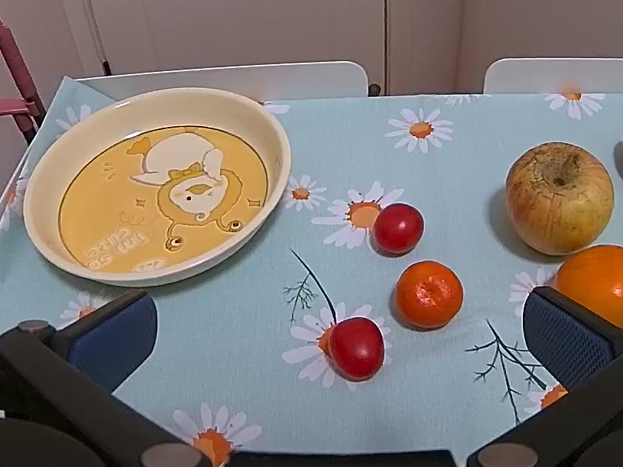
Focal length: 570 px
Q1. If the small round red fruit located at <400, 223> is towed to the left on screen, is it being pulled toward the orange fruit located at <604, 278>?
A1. no

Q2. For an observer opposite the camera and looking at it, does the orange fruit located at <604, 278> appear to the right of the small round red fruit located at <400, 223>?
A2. no

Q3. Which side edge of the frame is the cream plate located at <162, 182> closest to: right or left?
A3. left

